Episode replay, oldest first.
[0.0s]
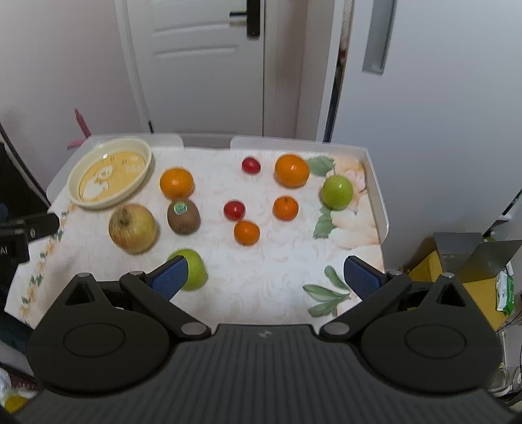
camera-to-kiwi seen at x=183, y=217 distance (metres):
0.332
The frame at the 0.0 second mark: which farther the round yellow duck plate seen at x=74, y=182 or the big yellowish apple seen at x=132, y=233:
round yellow duck plate
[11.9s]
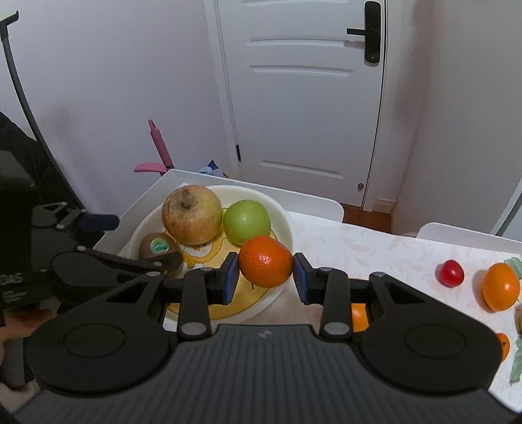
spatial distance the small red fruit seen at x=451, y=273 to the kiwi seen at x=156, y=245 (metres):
0.333
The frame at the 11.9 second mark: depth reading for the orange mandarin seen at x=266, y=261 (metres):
0.128
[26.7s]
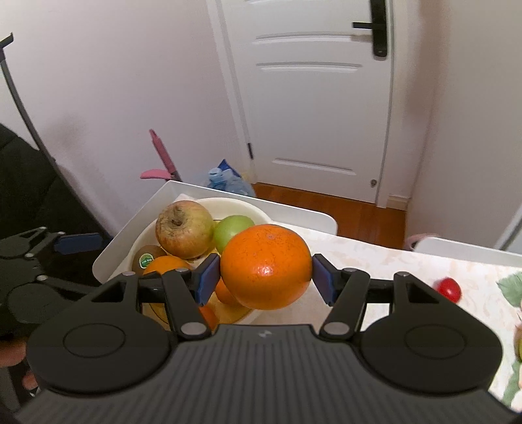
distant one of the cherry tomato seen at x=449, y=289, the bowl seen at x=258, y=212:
bowl
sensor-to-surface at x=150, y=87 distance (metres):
0.761
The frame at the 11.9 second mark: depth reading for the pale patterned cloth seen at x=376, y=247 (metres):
0.268
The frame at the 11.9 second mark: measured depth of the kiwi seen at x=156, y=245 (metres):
0.246
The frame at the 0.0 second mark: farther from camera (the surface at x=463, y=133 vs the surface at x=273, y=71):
surface at x=273, y=71
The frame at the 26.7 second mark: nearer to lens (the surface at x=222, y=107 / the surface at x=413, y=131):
surface at x=413, y=131
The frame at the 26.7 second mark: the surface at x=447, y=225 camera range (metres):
0.537
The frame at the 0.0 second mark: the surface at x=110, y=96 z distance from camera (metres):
1.037
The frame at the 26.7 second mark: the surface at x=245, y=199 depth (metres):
0.319
